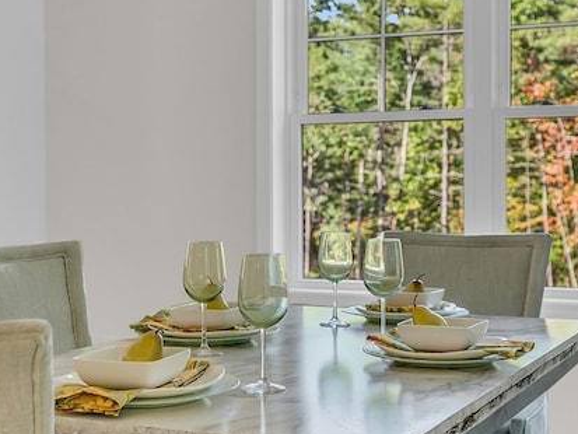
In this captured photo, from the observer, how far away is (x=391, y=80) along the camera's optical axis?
3.88 metres

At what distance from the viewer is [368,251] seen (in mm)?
2066

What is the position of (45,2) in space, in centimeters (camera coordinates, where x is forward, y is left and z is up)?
(435, 109, 96)

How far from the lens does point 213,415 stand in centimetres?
140

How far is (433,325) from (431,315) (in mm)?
22

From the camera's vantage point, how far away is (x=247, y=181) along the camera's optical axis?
13.1 ft

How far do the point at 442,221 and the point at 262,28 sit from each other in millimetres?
1060

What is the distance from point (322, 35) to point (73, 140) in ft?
3.98

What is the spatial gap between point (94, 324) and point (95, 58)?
1.17 metres

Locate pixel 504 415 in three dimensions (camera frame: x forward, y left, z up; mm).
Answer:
(1652, -365, -335)

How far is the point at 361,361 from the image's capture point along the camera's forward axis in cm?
185

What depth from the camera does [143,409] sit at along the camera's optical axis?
1.44 m

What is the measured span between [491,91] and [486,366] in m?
2.10

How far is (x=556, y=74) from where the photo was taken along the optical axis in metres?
3.62

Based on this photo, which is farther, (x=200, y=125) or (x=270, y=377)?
(x=200, y=125)

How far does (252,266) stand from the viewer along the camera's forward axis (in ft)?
5.07

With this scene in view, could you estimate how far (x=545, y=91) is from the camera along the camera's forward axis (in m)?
3.63

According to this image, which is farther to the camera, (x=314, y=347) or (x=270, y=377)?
(x=314, y=347)

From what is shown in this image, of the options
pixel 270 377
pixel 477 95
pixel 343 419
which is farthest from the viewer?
pixel 477 95

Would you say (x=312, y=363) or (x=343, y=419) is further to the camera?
(x=312, y=363)

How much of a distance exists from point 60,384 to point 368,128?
8.36 feet

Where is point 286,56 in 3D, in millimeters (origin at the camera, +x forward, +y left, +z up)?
(4022, 12, 663)

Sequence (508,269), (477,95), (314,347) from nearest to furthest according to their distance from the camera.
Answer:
1. (314,347)
2. (508,269)
3. (477,95)
